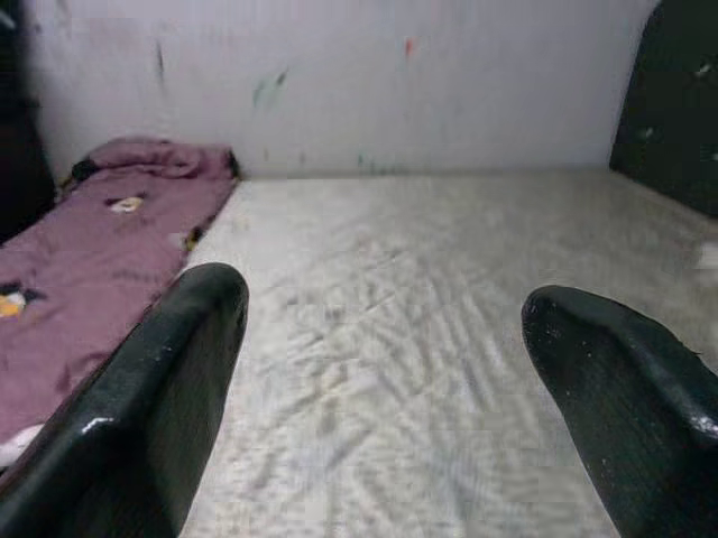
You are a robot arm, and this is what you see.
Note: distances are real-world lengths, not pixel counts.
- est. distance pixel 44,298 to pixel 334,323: 0.52 m
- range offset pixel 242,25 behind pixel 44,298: 0.45 m
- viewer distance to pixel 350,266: 0.94 m
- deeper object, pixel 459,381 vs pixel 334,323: pixel 334,323
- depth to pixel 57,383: 0.61 m
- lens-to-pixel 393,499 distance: 0.49 m
